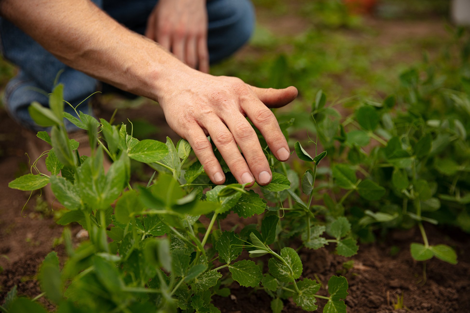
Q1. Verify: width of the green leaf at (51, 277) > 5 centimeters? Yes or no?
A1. No

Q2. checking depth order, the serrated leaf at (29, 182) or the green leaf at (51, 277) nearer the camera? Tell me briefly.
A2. The green leaf, by the look of it.

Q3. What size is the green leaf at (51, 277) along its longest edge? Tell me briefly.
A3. 4.7 centimeters.

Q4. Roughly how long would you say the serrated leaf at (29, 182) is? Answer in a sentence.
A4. I'd say 4.7 centimeters.

